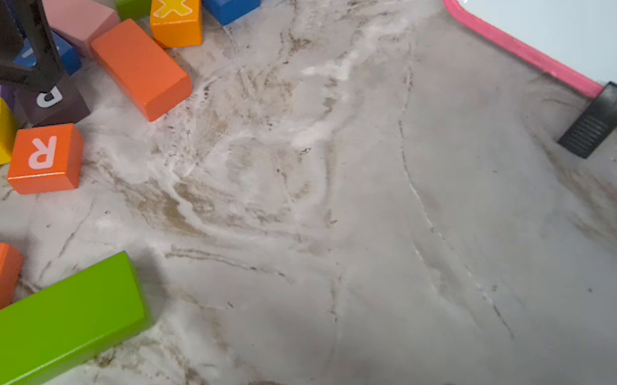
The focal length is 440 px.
How far does the spot at pixel (319, 115) lie from the point of view of this shot?
A: 3.0 in
B: 5.3 in
C: 1.7 in
D: 9.2 in
D
is the spot at pixel (454, 185) further away than 5 in from cam
A: Yes
B: No
A
What's the camera's distance to the spot at pixel (88, 238)?
A: 13.2 in
B: 7.5 in
C: 2.4 in
D: 4.3 in
B
depth from camera for the spot at pixel (553, 296)
A: 7.8 in
B: 17.7 in
C: 11.8 in
A
Farther one, the spot at pixel (470, 362) or the spot at pixel (534, 118)?
A: the spot at pixel (470, 362)
B: the spot at pixel (534, 118)
B
Tell me how far into the scene the spot at pixel (500, 37) sits, measured from the camera.
A: 9.3 in
B: 30.6 in
C: 16.8 in
A
Could you work out the distance between the spot at pixel (454, 185) and the spot at pixel (470, 362)?
A: 4.9 in
B: 2.8 in
C: 1.7 in
D: 8.3 in
B
